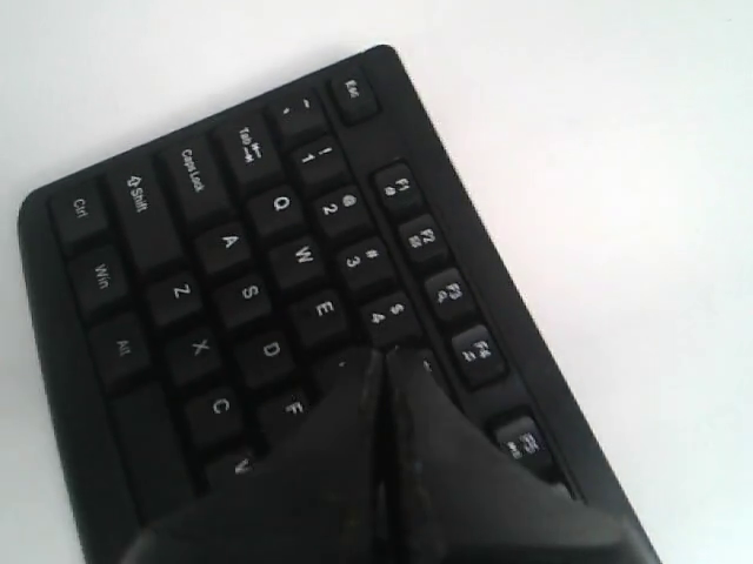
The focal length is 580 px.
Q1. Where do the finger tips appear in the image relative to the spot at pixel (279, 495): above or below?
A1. In the image, the finger tips are above the spot at pixel (279, 495).

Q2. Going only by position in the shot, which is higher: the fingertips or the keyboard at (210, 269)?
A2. The keyboard at (210, 269) is higher in the shot.

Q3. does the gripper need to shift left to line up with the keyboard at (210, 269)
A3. yep

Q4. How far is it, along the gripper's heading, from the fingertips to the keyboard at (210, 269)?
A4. The keyboard at (210, 269): 6.5 centimetres.

